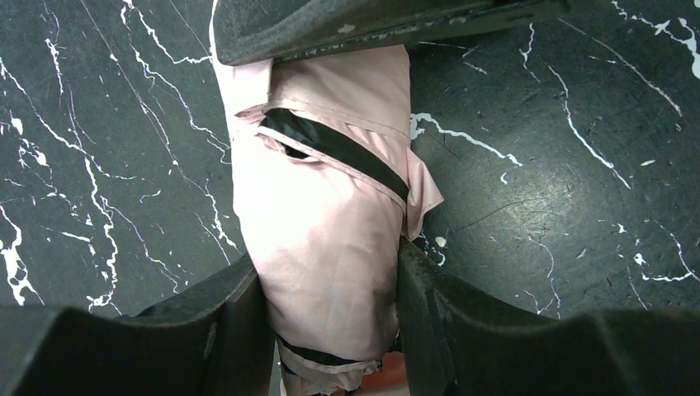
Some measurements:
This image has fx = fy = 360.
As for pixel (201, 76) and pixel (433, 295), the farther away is pixel (201, 76).
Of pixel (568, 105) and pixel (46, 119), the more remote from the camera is pixel (46, 119).
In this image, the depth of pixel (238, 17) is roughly 0.08 meters.
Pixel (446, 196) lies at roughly 0.15 meters from the camera.
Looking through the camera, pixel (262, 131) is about 0.10 meters away.
